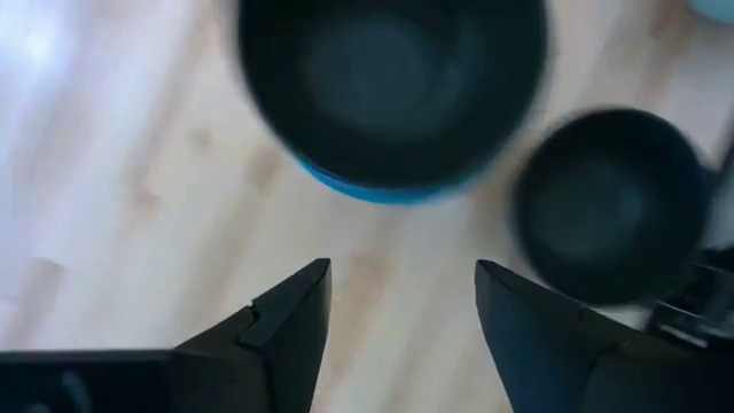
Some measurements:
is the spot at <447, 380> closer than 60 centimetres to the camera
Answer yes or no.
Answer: Yes.
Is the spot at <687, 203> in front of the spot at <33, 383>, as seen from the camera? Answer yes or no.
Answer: No.
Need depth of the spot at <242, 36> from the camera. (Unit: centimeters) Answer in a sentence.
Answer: In this image, the depth of the spot at <242, 36> is roughly 17.3 centimetres.
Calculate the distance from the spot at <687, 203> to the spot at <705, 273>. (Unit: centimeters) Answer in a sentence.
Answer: The actual distance between the spot at <687, 203> and the spot at <705, 273> is close to 7.4 centimetres.
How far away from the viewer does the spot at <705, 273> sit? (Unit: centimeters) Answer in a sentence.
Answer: The distance from the camera to the spot at <705, 273> is 31.5 centimetres.
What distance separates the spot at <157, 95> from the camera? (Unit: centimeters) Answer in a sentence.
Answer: From the look of it, the spot at <157, 95> is 34.4 centimetres from the camera.
